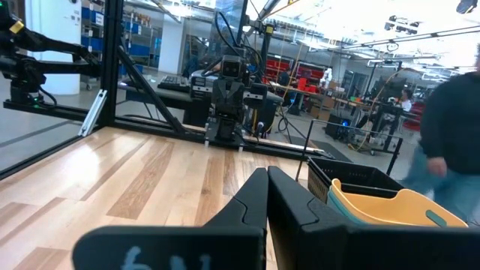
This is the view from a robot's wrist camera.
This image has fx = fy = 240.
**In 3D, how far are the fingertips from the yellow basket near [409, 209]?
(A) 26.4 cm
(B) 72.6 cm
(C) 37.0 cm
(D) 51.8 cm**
C

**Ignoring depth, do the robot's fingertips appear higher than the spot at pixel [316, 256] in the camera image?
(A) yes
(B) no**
A

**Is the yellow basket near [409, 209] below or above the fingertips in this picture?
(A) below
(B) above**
A

